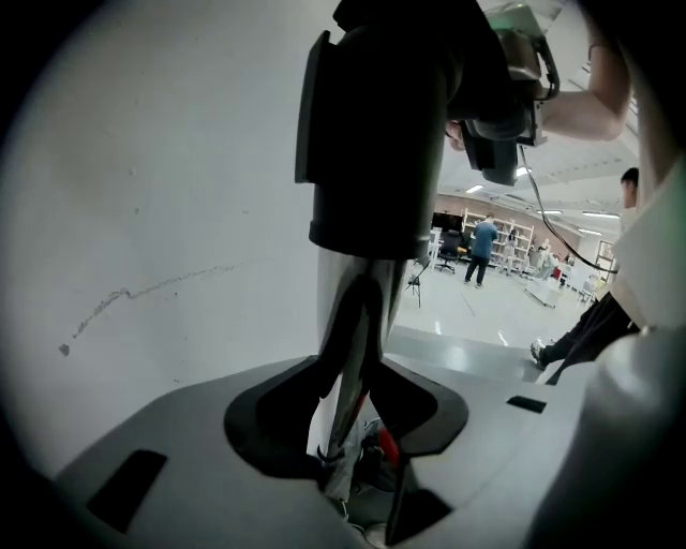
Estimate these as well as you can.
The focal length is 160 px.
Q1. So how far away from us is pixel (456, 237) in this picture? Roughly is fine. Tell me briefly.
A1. The camera sees pixel (456, 237) at a depth of 3.8 m.

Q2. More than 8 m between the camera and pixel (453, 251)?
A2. No.

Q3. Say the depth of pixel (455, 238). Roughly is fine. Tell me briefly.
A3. The range from the camera to pixel (455, 238) is 3.9 m.

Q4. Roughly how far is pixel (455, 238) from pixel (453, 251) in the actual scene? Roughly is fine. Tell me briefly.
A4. Measured in 3D, the distance from pixel (455, 238) to pixel (453, 251) is 0.4 m.

